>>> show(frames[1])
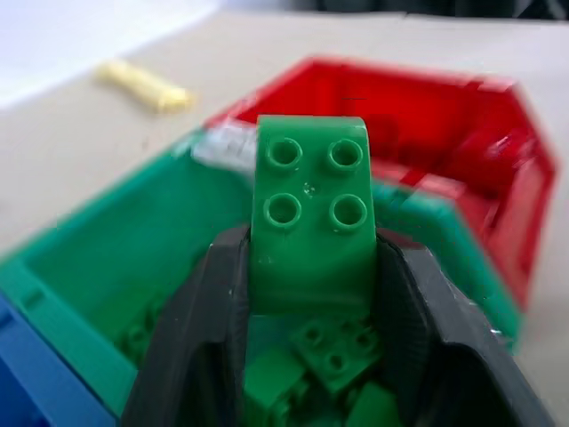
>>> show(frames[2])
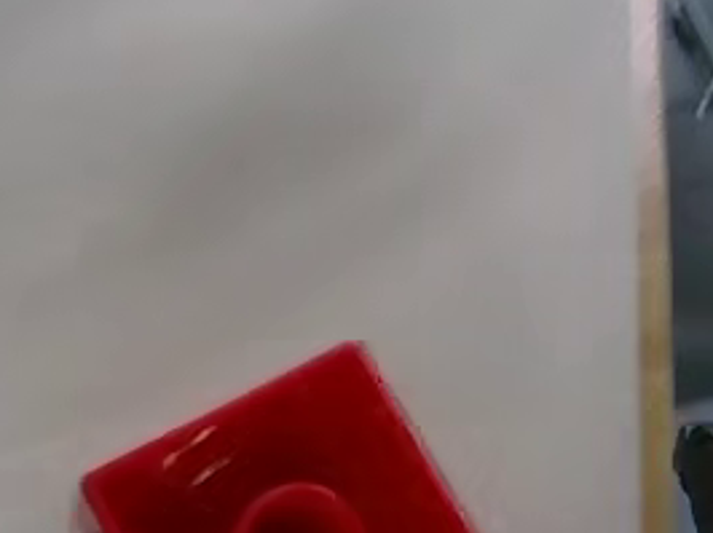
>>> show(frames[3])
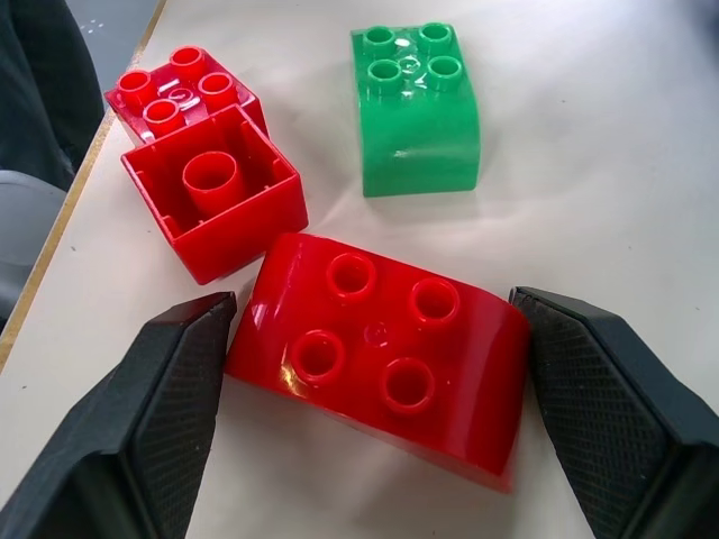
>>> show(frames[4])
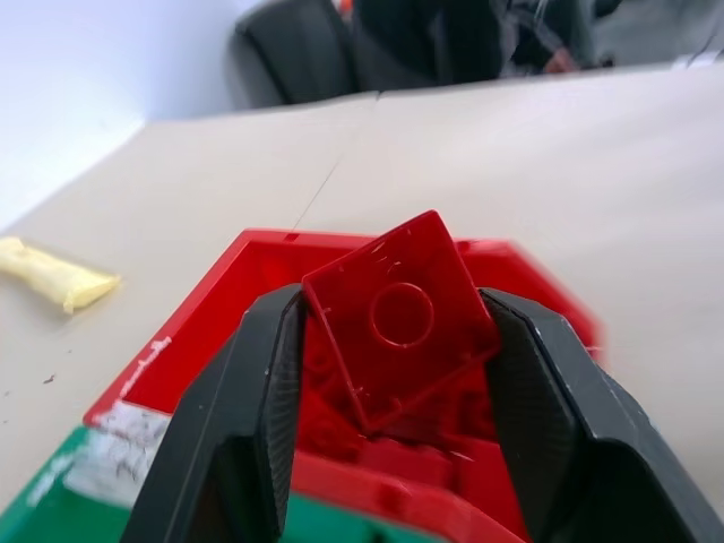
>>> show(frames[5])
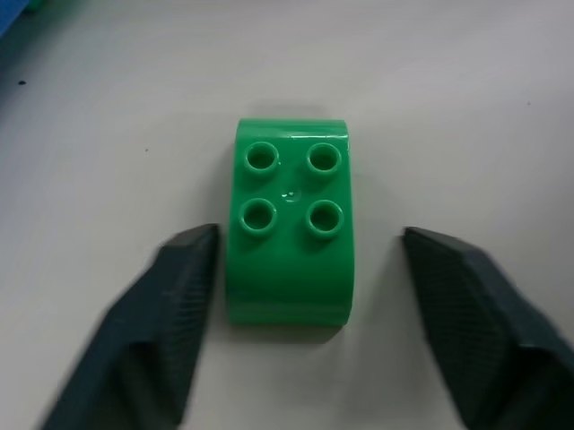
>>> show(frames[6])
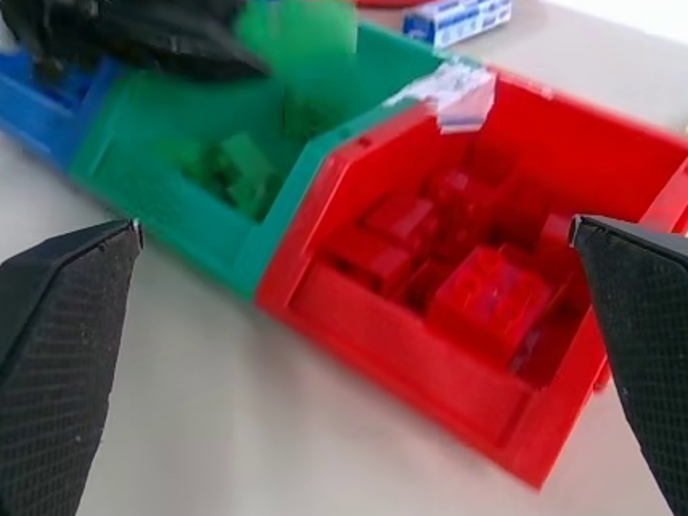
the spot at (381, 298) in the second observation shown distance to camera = 141 mm
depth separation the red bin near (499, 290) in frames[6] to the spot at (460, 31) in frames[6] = 325 mm
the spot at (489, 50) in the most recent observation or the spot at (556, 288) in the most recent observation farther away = the spot at (489, 50) in the most recent observation
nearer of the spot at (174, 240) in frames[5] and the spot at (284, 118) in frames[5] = the spot at (174, 240) in frames[5]
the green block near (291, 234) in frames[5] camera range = 83 mm
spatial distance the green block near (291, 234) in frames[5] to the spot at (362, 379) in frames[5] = 42 mm
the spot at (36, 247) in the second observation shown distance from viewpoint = 131 mm
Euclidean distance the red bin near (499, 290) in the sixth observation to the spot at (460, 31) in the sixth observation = 391 mm
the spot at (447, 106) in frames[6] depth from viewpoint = 288 mm
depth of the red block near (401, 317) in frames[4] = 92 mm
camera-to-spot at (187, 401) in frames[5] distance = 72 mm
